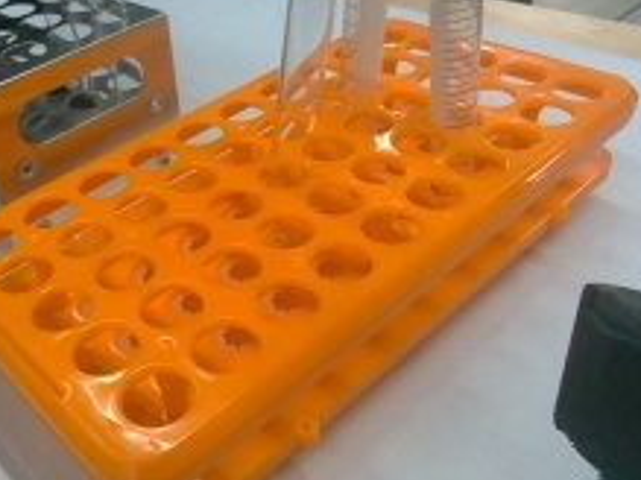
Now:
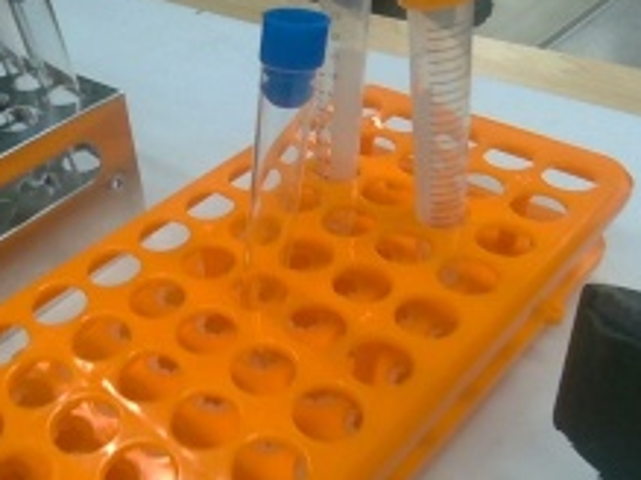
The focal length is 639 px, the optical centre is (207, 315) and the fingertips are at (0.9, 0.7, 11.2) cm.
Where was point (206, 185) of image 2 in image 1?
[239, 96]
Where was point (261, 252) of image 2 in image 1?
[287, 145]
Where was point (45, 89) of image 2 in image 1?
[94, 11]
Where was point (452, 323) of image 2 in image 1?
[457, 198]
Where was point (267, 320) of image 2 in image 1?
[291, 195]
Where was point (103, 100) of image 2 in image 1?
[148, 20]
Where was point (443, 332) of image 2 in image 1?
[448, 204]
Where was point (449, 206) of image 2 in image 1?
[461, 111]
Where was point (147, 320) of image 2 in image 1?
[183, 195]
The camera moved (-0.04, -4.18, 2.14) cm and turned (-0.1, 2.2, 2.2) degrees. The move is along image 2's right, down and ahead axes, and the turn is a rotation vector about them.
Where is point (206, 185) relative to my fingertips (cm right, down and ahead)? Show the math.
In image 1: (239, 96)
Lens distortion: small
With the camera's turn undone = (239, 96) rotated by (0.1, -2.2, -2.2) degrees = (206, 94)
Parallax in y = 94 - 185 = -91 px
Pixels from centre = 94 - 315 = -221 px
Depth = (focal length · move down - pixels from centre · move ahead) / parallax = (639 · (-4.18) - (-221) · 2.14) / (-91) = (-2671.02 - (-472.94)) / (-91) = -2198.08 / (-91) = 24.2 cm
Right of the camera = (x - centre x) · depth / focal length = (206 - 207) · 24.2 / 639 = 0.0 cm
Down from the camera = (y - centre y) · depth / focal length = (185 - 315) · 24.2 / 639 = -4.9 cm
From the fingertips = (right, down, depth) - fingertips = (0.0, -4.9, 24.2) - (0.9, 0.7, 11.2) = (-0.9, -5.6, 13.0) cm
Would the fingertips close on that exact spot? no
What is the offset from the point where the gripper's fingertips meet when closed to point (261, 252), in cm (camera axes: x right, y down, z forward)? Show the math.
In image 1: (287, 145)
Lens distortion: small
With the camera's turn undone = (287, 145) rotated by (0.1, -2.2, -2.2) degrees = (256, 142)
Parallax in y = 142 - 252 = -110 px
Pixels from centre = 142 - 315 = -173 px
Depth = (focal length · move down - pixels from centre · move ahead) / parallax = (639 · (-4.18) - (-173) · 2.14) / (-110) = (-2671.02 - (-370.22)) / (-110) = -2300.8 / (-110) = 20.9 cm
Right of the camera = (x - centre x) · depth / focal length = (261 - 207) · 20.9 / 639 = 1.8 cm
Down from the camera = (y - centre y) · depth / focal length = (252 - 315) · 20.9 / 639 = -2.1 cm
From the fingertips = (right, down, depth) - fingertips = (1.8, -2.1, 20.9) - (0.9, 0.7, 11.2) = (0.9, -2.8, 9.7) cm
Would the fingertips close on that exact spot? no
